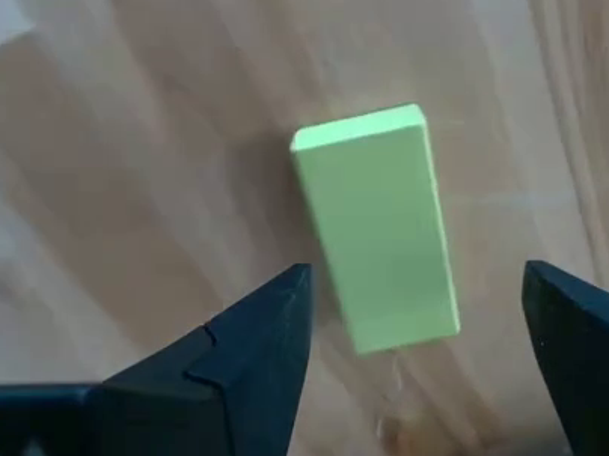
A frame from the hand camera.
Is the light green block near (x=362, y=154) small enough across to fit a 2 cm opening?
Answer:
No
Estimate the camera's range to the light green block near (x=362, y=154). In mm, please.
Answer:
111 mm
